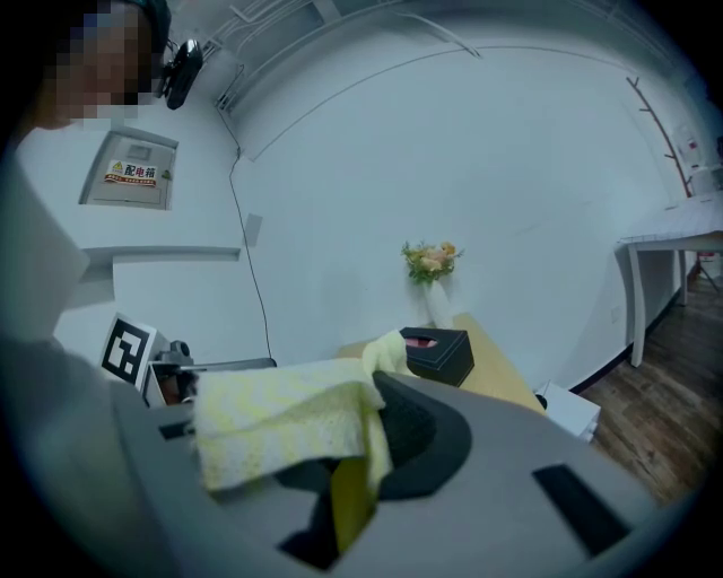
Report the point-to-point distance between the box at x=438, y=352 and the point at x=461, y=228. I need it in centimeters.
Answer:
53.9 centimeters
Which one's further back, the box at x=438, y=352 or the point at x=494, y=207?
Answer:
the point at x=494, y=207
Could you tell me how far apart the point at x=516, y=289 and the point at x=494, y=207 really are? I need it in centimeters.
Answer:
35.2 centimeters
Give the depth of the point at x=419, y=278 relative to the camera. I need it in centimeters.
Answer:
56.5 centimeters
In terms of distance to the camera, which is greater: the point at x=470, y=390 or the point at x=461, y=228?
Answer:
the point at x=461, y=228
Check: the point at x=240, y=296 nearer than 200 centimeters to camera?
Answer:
yes
